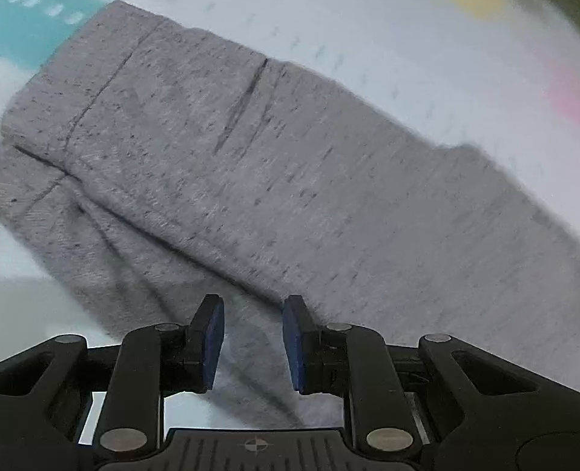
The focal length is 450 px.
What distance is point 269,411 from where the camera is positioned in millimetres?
173

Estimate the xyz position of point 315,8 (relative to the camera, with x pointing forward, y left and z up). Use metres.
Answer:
(0.375, -0.026, 0.205)

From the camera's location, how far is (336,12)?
1.264 ft

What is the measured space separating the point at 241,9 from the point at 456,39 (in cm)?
26.8

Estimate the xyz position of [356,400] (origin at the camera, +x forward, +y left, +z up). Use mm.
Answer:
(75, -12, -29)

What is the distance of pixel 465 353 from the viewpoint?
0.094 m

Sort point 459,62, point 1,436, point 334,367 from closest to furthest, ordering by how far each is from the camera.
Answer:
point 1,436 → point 334,367 → point 459,62

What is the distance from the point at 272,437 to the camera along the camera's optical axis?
0.214 feet

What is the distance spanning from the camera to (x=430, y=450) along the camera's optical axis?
2.44 inches

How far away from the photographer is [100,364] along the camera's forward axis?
0.295 ft

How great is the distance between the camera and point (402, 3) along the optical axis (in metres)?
0.454

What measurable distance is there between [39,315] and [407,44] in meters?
0.392

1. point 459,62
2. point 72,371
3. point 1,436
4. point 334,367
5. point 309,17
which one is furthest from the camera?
point 459,62

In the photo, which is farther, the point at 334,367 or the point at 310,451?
the point at 334,367

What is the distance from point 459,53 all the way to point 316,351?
17.51 inches

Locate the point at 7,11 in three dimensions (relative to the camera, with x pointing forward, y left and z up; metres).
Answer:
(0.245, 0.198, 0.157)

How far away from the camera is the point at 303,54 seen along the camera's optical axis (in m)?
0.331

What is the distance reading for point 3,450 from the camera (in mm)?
53

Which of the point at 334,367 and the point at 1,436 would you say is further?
the point at 334,367

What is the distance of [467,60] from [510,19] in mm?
259

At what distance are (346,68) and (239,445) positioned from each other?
0.330 metres

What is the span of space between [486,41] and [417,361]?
1.743 ft
